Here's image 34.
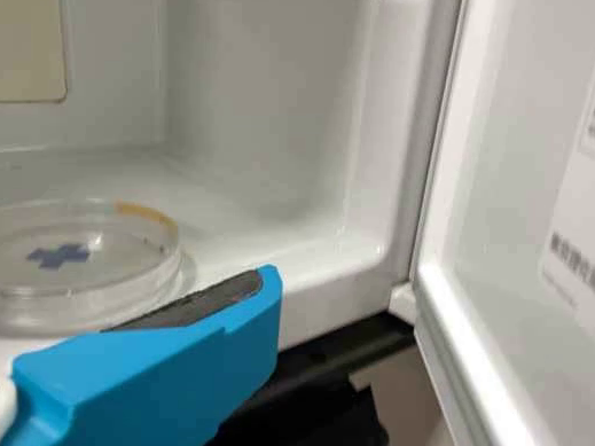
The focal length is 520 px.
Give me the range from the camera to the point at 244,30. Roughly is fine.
32 centimetres

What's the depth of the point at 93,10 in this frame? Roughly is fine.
36 centimetres

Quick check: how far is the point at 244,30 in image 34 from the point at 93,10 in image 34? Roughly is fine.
12 centimetres

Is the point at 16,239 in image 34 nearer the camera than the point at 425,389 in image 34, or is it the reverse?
The point at 16,239 in image 34

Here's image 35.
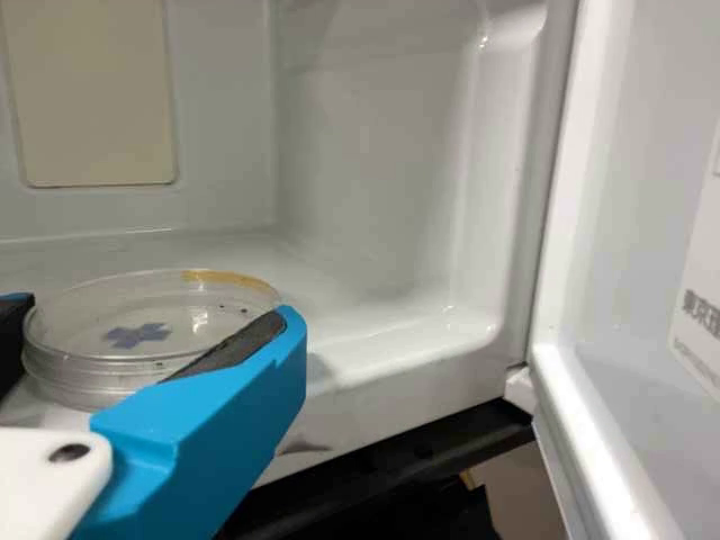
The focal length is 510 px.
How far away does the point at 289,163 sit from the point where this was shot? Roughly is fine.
38 centimetres

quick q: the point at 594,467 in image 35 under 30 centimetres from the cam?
Yep

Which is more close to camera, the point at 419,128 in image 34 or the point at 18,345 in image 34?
The point at 18,345 in image 34

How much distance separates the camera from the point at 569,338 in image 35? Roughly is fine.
19 centimetres

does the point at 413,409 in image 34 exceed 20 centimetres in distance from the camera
Yep

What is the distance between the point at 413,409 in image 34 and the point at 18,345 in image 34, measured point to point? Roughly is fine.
20 centimetres

